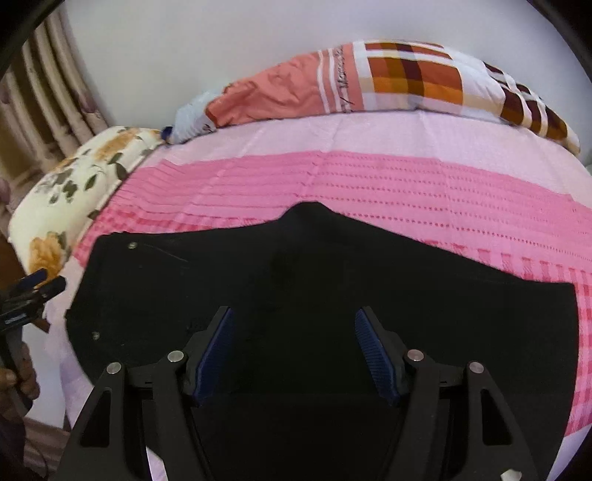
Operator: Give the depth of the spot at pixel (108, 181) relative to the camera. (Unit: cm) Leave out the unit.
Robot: 44
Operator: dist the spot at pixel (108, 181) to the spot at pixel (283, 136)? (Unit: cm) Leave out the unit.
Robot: 49
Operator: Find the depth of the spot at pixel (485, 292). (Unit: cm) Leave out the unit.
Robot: 11
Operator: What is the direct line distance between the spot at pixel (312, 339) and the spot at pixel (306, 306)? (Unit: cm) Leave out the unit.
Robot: 2
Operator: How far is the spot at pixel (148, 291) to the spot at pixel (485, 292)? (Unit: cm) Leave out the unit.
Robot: 27
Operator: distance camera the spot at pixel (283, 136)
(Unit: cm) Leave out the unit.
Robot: 35
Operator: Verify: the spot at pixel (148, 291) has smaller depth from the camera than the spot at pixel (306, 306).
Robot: no
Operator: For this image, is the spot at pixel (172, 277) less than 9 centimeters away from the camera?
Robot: no
